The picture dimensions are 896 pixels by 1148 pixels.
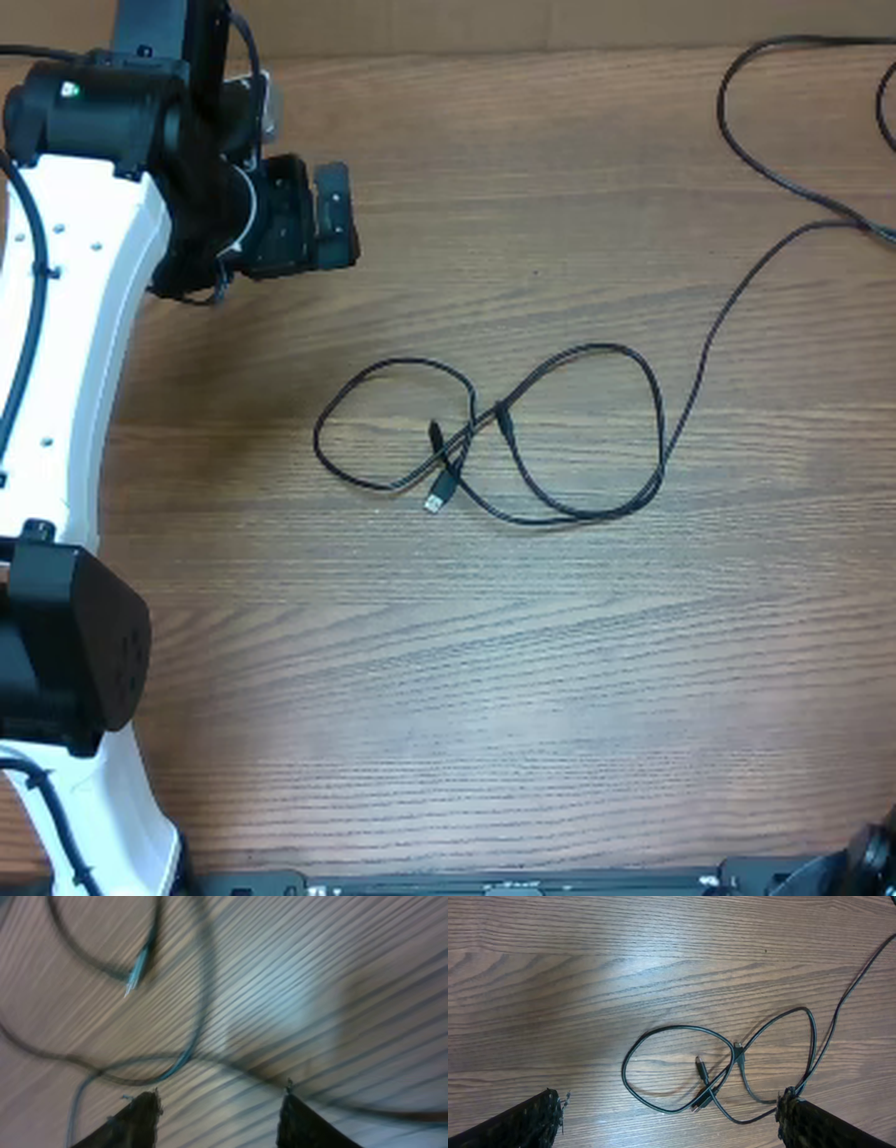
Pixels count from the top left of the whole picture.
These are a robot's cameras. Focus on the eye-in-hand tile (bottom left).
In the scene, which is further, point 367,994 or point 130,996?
point 130,996

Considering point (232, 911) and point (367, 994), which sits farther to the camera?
point (232, 911)

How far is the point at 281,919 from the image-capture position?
13.1 centimetres

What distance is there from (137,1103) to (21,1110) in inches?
11.52

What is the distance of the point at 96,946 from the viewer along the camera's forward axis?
0.190 metres

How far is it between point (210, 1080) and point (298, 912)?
12.0cm

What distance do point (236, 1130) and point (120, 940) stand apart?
16.8cm

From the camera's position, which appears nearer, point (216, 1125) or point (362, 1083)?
point (362, 1083)

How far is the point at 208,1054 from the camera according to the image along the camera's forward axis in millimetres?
159

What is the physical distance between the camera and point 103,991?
7.58 inches

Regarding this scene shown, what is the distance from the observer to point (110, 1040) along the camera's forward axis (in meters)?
0.196

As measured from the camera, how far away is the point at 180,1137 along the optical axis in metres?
0.177

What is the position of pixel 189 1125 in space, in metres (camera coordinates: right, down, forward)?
(-0.025, 0.080, 0.173)

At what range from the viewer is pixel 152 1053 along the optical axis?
179 mm

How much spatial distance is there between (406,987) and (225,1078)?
0.374 feet

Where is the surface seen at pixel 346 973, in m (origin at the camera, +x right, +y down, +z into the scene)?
(0.067, -0.025, 0.121)

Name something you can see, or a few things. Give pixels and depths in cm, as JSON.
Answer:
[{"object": "metal-tipped plug", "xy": [137, 970], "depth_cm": 17.4}]

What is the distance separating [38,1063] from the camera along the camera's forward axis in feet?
0.795
